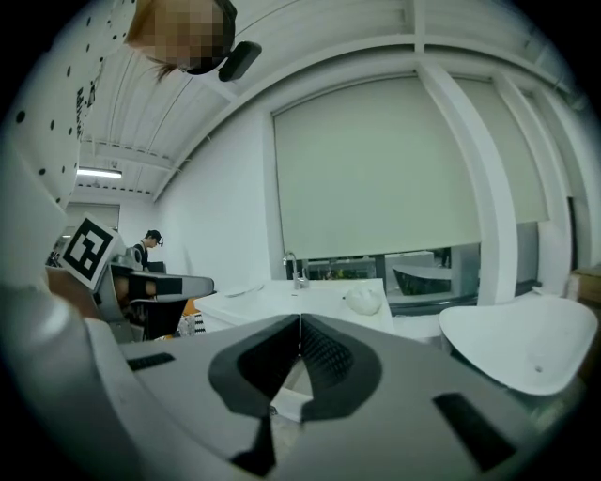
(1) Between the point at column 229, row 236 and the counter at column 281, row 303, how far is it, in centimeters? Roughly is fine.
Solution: 87cm
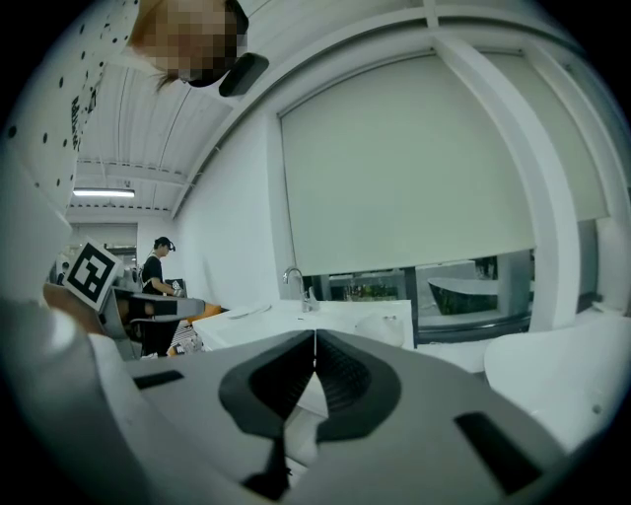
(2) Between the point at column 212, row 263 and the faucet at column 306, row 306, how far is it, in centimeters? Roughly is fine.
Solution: 144cm
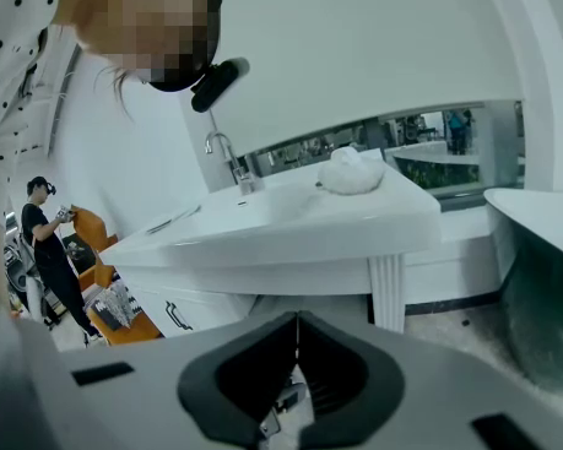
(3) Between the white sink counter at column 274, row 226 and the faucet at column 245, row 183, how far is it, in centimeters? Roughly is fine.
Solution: 53cm
